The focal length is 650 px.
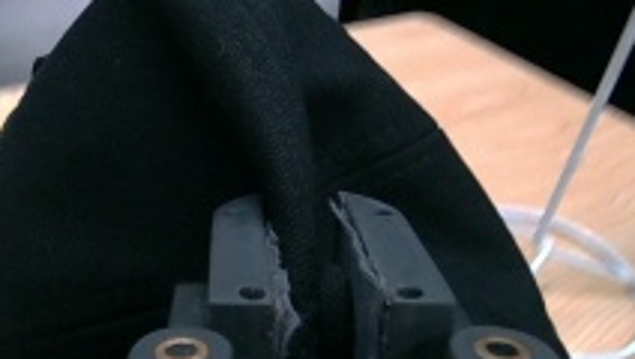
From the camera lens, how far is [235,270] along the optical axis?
8.5 cm

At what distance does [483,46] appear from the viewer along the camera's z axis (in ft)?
2.402

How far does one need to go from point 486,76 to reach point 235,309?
62.9 centimetres

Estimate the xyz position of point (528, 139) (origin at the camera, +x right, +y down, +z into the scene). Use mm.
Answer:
(175, -33, 576)

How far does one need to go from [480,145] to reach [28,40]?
1676 millimetres

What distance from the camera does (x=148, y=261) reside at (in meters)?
0.129

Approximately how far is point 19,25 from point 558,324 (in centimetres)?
193.0

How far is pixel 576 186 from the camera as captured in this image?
525mm

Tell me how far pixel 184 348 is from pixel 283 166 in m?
0.038

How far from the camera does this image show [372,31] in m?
0.722

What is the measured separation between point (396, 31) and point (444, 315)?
0.679 meters

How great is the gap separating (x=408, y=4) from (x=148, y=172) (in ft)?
4.828

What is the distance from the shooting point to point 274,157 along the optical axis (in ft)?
0.332

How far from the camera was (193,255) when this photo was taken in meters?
0.128

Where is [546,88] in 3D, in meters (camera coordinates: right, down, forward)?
(0.219, -0.087, 0.669)

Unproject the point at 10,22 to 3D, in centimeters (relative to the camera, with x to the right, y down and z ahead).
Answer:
(-95.0, -48.8, 193.0)

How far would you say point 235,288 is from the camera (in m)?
0.081

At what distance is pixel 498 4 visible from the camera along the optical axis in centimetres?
130.6
